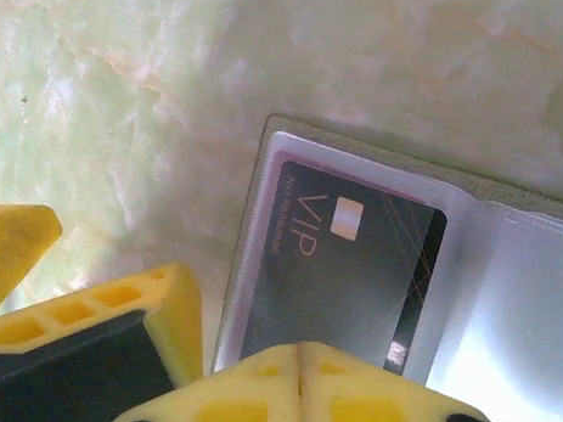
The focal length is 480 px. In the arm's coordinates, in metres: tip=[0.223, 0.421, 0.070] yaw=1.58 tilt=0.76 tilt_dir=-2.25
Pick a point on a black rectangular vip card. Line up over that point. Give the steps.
Black rectangular vip card: at (350, 251)
Spot straight below the gripper: (393, 317)
Offset right in the picture ≈ -0.012 m
Offset up in the picture ≈ 0.017 m
Picture right, in the arm's axes = (cos(yaw), sin(yaw)) = (cos(1.58), sin(1.58)) = (-0.009, 1.000)
Picture up, in the arm's axes = (-sin(yaw), cos(yaw)) = (-1.000, -0.009)
Move = offset right * picture right + offset up * picture up = -0.012 * (-0.009, 1.000) + 0.017 * (-1.000, -0.009) = (-0.017, -0.012) m
Target = tip + move = (0.223, 0.421) + (-0.017, -0.012) = (0.206, 0.409) m
Length of the move = sqrt((-0.017)^2 + (-0.012)^2) = 0.021 m
Lined up before the move (within 0.02 m)? 0.021 >= 0.02, so no
